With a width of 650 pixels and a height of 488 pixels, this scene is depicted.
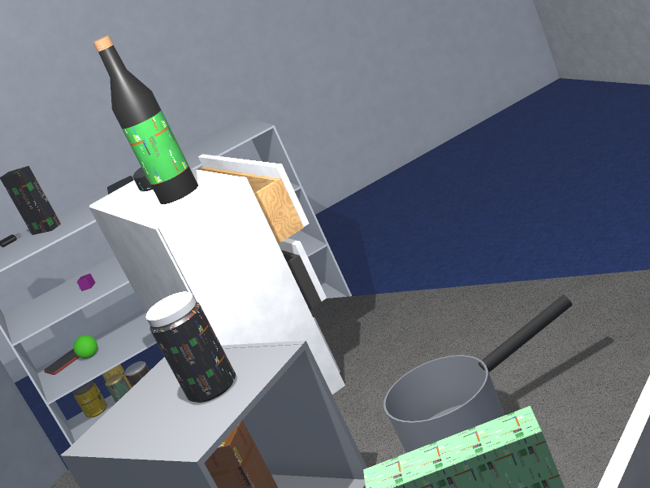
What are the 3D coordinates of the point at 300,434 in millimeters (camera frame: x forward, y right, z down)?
(1579, -39, 300)

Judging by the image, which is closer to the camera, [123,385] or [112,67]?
[112,67]

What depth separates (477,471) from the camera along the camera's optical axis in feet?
4.057

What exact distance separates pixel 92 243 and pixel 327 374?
299.2 centimetres

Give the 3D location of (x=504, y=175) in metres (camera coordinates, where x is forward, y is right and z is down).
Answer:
(4.433, 0.791, -0.303)

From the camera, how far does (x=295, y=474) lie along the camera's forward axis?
5.387 ft

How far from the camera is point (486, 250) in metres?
3.815

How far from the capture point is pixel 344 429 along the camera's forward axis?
4.974ft

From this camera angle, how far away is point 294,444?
1600 millimetres

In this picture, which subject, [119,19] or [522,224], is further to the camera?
[119,19]

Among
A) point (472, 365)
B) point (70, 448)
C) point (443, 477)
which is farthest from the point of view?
point (472, 365)

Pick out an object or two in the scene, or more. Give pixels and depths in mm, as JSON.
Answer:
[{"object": "jar", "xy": [191, 347], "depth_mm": 1388}, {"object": "bottle", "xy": [146, 129], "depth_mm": 1723}]

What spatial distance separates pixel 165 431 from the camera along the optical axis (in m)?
1.394

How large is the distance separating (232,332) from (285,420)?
226 millimetres

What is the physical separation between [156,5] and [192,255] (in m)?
3.086

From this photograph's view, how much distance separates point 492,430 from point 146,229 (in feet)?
2.398

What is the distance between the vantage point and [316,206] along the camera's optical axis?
4.998 metres

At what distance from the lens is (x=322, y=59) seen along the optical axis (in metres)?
4.861
